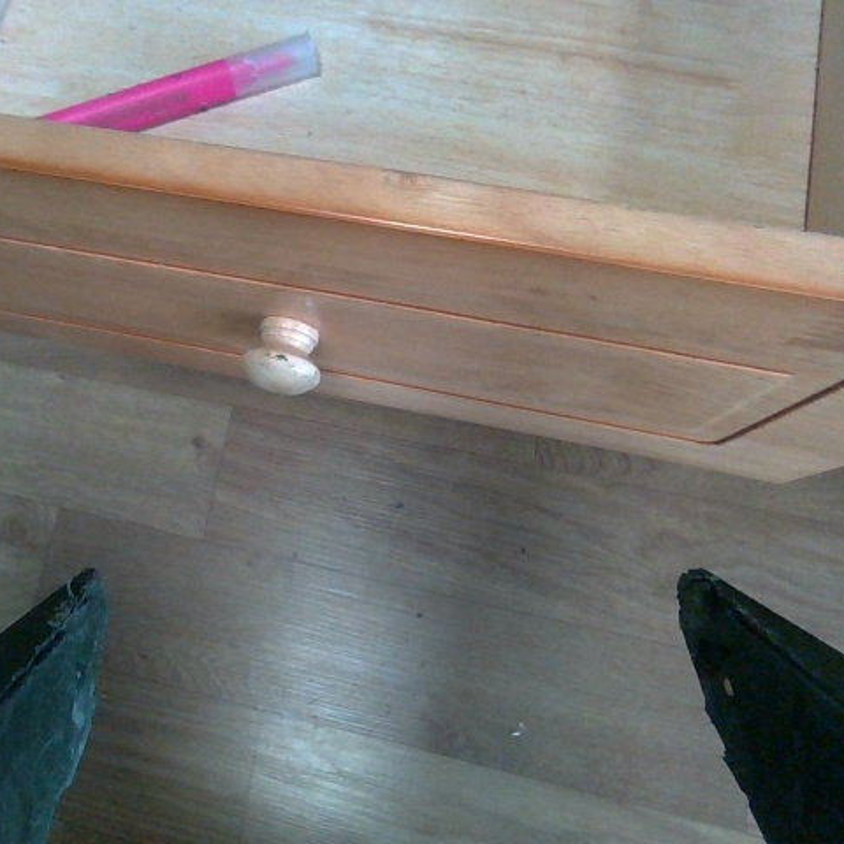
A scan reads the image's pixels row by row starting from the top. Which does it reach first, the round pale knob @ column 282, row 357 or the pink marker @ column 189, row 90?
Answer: the pink marker
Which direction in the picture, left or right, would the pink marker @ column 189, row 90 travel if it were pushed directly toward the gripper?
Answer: right
